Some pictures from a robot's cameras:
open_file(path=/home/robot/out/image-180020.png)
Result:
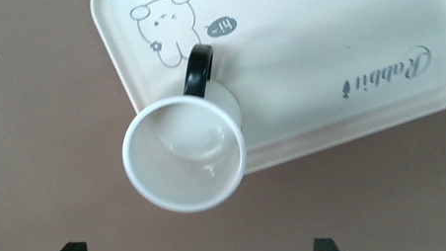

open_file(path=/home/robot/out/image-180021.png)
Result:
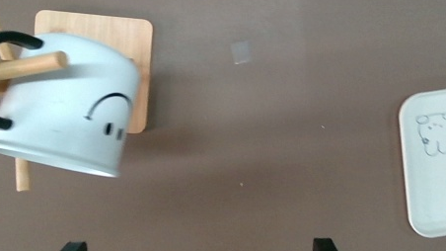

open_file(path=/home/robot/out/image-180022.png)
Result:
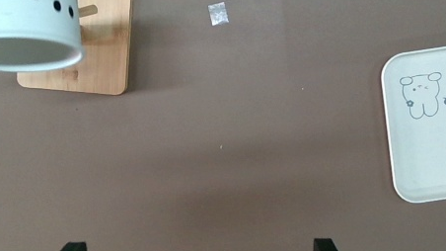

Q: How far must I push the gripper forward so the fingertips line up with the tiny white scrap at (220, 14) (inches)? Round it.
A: 16 in
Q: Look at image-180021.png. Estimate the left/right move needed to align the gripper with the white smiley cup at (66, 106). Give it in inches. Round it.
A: 4 in left
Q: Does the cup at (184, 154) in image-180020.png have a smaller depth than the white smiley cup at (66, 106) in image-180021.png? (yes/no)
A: no
